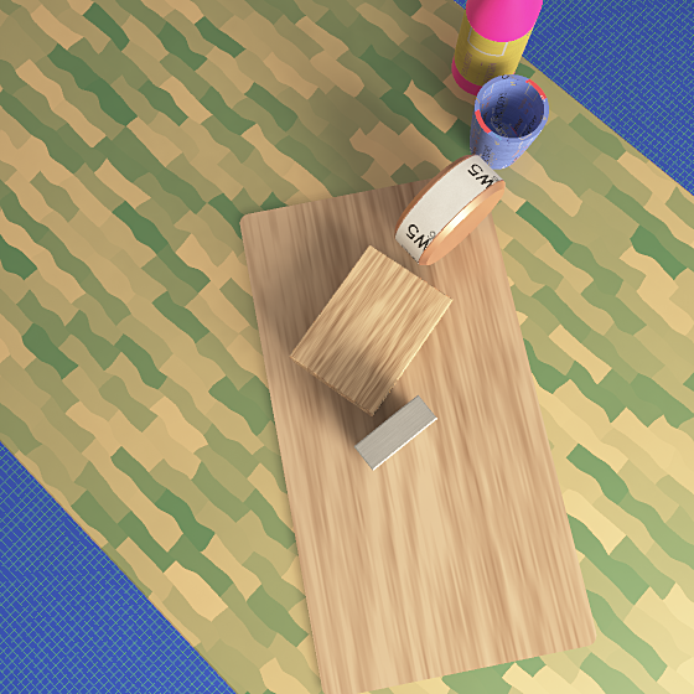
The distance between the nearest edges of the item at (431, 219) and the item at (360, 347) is 0.3 inches.
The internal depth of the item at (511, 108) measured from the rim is 2.0 inches.
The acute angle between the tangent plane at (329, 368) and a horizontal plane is 0°.
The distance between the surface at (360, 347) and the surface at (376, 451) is 3.4 inches.
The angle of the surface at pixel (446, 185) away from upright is 84°.
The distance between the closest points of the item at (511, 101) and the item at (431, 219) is 0.7 inches.
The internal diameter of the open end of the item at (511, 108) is 1.9 inches.
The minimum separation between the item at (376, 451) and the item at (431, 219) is 4.0 inches.
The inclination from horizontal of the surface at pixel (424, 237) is 56°.
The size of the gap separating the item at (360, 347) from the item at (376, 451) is 0.4 inches.
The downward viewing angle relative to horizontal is 80°.
